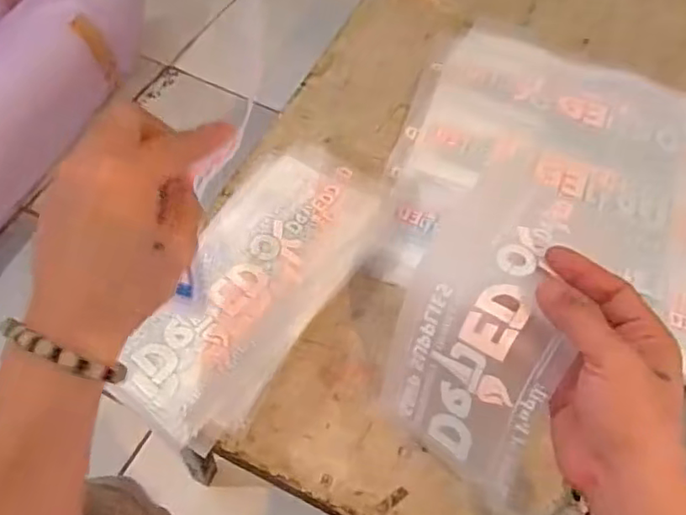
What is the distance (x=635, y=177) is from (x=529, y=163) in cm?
10.3

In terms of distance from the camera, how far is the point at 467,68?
2.193ft

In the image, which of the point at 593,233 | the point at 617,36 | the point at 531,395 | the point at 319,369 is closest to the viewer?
the point at 531,395

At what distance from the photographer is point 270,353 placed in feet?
1.580

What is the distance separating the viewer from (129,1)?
1.067 metres

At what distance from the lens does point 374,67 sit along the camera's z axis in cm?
66.4

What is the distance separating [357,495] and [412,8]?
538mm

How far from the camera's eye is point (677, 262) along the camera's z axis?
0.564 metres

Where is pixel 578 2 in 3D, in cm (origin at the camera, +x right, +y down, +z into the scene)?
(27.4, -29.7, 74.7)

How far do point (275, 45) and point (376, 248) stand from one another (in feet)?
2.973

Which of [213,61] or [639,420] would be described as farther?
[213,61]

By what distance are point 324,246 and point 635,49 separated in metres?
0.461

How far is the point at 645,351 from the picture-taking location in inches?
13.89

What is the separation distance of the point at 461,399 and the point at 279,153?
29.1 cm

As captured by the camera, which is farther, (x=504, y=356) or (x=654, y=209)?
(x=654, y=209)

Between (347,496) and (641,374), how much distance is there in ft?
0.684

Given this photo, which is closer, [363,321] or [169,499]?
[363,321]

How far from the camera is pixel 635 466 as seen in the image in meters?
0.325

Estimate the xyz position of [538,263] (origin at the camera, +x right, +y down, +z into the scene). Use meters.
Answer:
(0.127, 0.004, 0.416)

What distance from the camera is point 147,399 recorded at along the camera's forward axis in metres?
0.450

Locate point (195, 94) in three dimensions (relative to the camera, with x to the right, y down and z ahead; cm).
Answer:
(-28.8, -31.7, 119.6)

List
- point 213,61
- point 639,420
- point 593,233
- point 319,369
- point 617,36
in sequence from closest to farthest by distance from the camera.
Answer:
point 639,420 < point 319,369 < point 593,233 < point 617,36 < point 213,61

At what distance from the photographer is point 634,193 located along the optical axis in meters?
0.606
